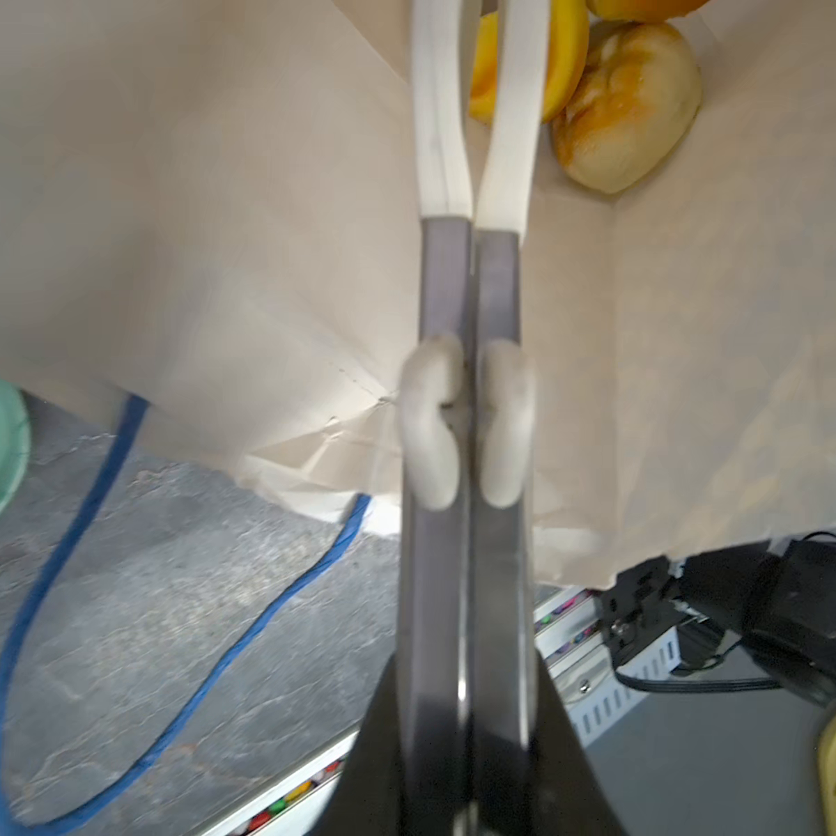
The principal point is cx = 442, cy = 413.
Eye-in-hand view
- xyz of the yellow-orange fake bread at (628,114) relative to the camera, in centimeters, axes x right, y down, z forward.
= (8.0, -12.7, 21.5)
